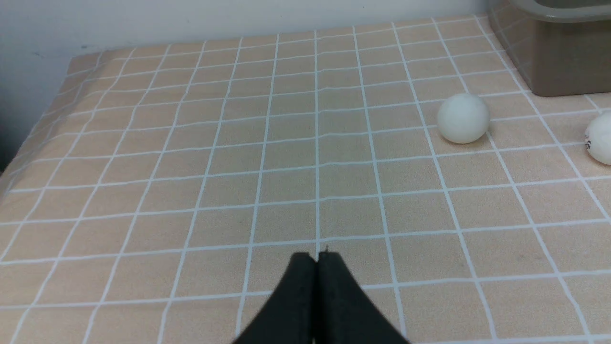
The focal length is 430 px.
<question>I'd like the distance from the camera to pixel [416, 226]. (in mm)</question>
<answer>295</answer>
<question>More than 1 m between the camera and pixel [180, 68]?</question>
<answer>No</answer>
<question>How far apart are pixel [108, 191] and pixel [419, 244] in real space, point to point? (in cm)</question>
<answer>25</answer>
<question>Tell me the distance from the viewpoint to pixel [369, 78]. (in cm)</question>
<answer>44</answer>
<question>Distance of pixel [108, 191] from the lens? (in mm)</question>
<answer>362</answer>
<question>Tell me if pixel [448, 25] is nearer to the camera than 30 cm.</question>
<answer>No</answer>
